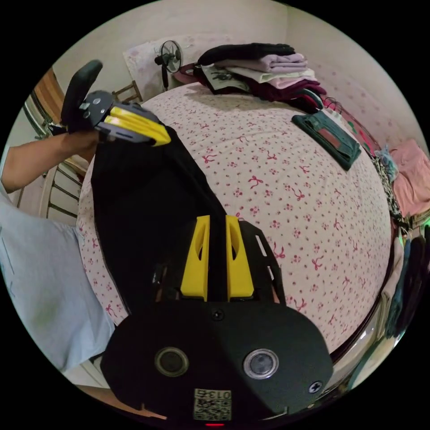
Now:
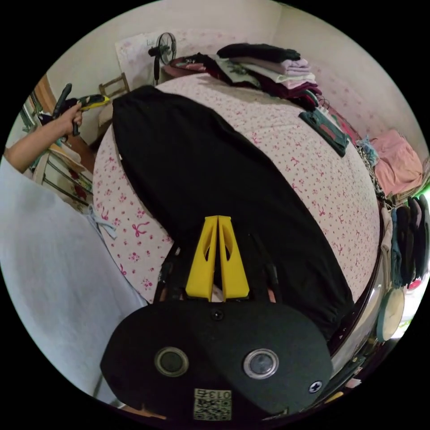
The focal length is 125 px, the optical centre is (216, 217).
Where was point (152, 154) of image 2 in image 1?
[111, 181]
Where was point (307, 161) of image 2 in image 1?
[277, 180]
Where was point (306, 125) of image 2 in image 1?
[299, 131]
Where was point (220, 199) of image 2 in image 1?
[142, 229]
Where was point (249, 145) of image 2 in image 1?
[189, 168]
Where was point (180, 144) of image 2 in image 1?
[131, 171]
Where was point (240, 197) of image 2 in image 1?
[159, 229]
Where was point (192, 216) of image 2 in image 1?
[121, 240]
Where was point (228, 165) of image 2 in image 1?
[159, 193]
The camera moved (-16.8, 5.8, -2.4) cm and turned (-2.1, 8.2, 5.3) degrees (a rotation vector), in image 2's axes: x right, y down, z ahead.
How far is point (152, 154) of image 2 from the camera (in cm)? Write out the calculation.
Match in image 1: (111, 181)
Lens distortion: too large to triangulate
Depth by eye ≈ 22.0 cm
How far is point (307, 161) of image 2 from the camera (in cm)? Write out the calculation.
Match in image 1: (277, 180)
Lens distortion: too large to triangulate
Depth by eye ≈ 27.5 cm
